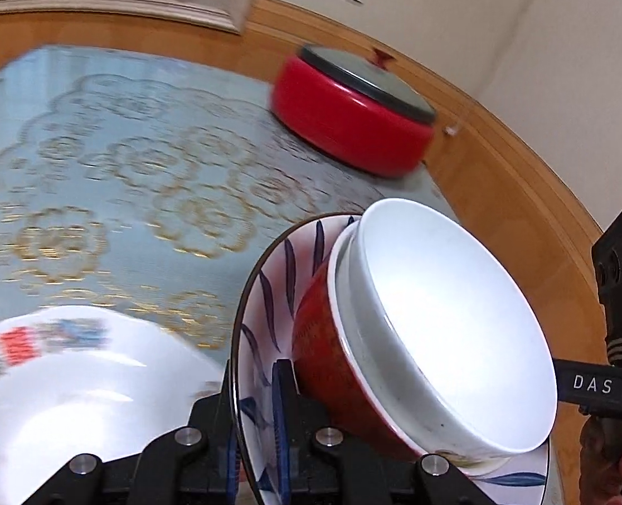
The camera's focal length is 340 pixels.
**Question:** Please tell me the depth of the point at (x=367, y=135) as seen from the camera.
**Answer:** 52.0 centimetres

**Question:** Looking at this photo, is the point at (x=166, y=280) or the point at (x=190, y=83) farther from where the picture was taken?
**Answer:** the point at (x=190, y=83)

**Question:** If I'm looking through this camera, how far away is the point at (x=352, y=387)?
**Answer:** 9.4 centimetres

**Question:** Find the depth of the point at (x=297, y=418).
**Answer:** 8.5 centimetres

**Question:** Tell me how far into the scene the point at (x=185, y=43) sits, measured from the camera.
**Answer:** 110.3 centimetres

